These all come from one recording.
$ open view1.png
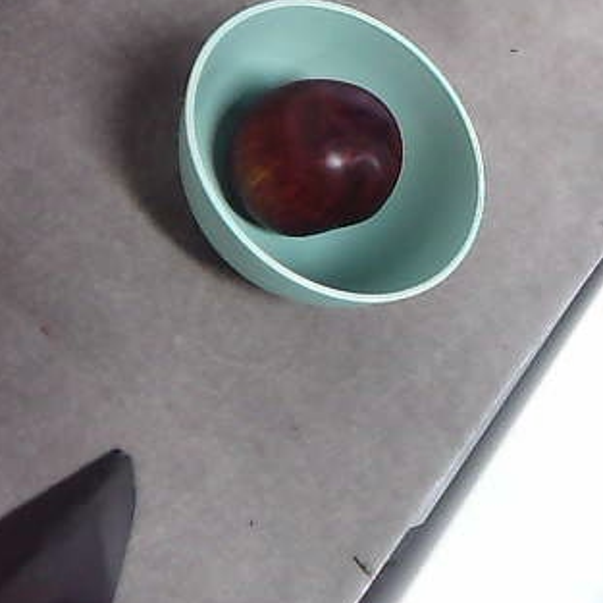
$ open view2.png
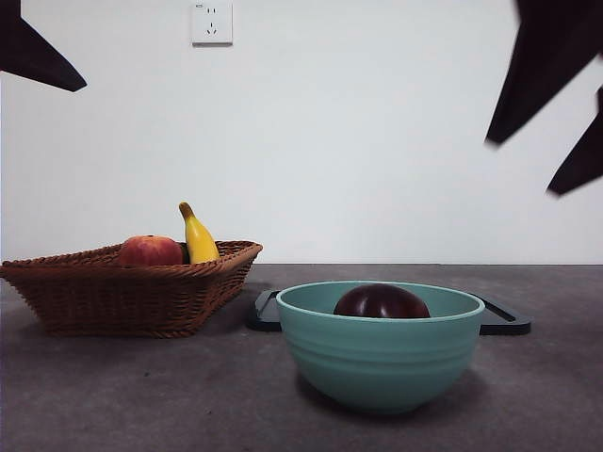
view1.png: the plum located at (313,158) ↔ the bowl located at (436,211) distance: 6.8 cm
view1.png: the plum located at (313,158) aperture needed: 6.5 cm
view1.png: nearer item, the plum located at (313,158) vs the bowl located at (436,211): The plum
